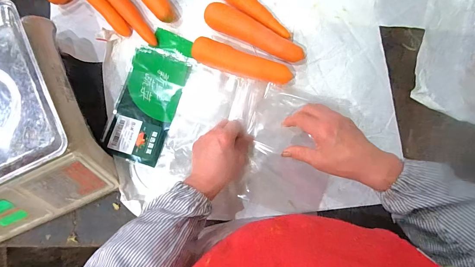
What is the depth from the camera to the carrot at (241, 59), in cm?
44.1
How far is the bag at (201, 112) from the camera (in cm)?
45.1
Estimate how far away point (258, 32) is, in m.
0.416
